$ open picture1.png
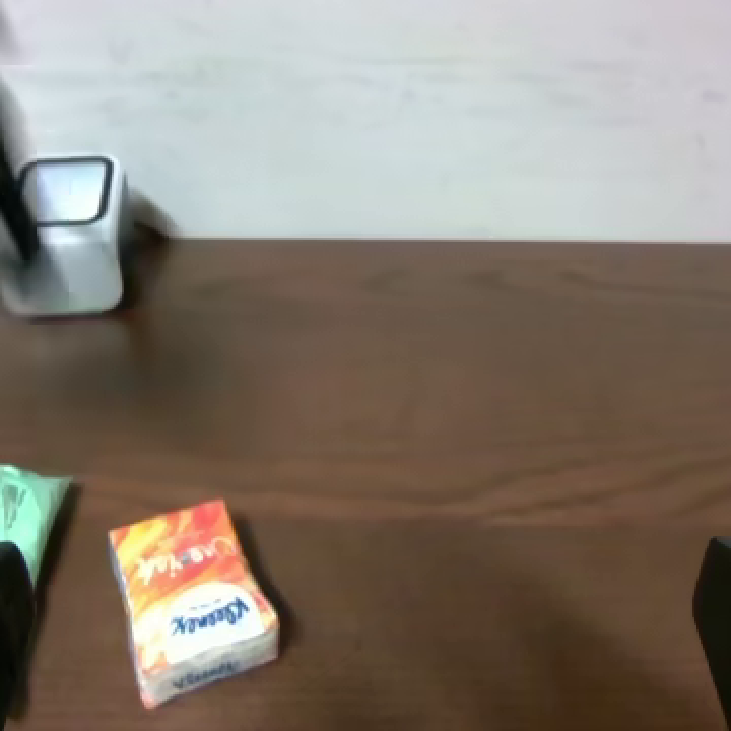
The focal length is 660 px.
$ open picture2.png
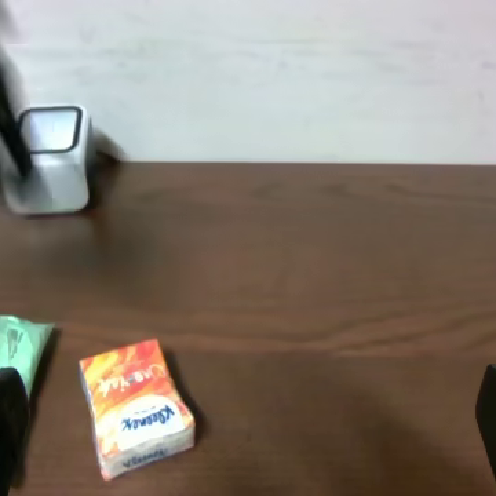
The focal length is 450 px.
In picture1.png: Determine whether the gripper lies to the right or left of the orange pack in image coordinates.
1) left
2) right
2
